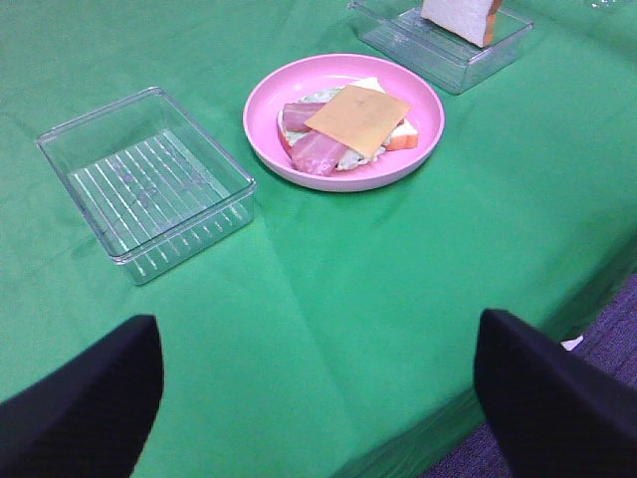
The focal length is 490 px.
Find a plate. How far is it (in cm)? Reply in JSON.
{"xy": [300, 79], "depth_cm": 57.8}
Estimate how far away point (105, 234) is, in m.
0.452
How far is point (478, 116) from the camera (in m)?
0.559
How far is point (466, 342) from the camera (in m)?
0.383
